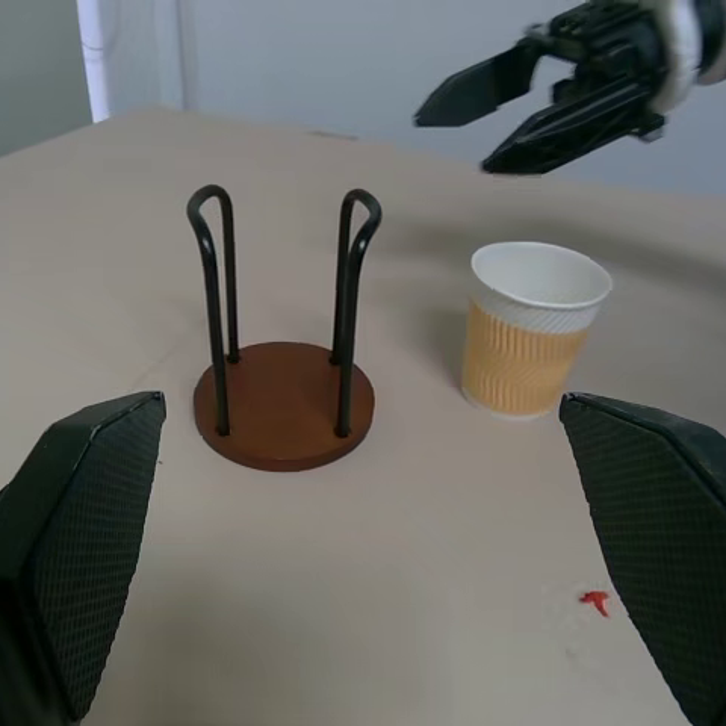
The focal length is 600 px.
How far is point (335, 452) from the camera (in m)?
0.315
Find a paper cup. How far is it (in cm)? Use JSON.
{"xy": [527, 316], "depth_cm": 29.5}
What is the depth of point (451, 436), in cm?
33.3
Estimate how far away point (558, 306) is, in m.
0.288
